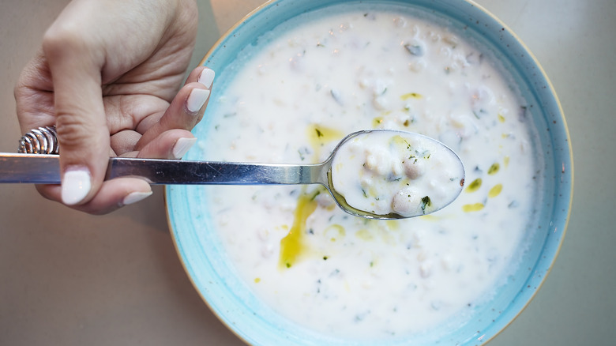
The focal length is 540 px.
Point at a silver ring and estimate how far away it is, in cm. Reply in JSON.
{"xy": [39, 141], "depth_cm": 26.7}
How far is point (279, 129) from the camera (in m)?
0.303
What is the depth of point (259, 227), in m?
0.307
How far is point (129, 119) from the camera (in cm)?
31.4
